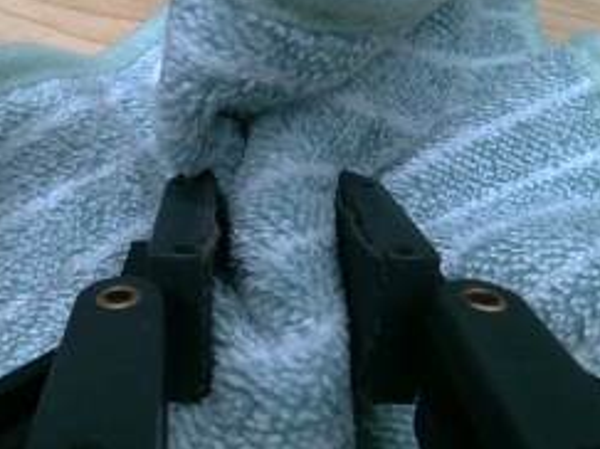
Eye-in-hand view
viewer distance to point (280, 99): 10 centimetres
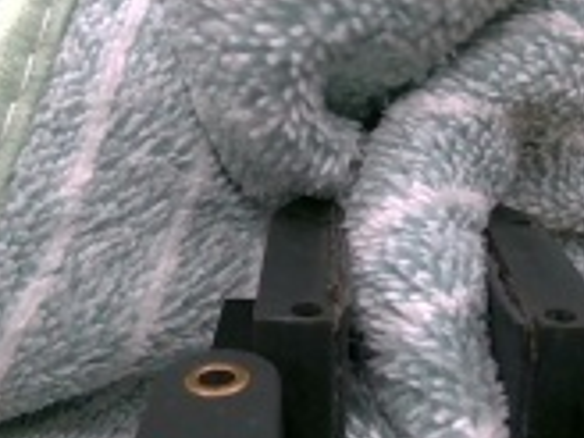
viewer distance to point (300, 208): 10 centimetres
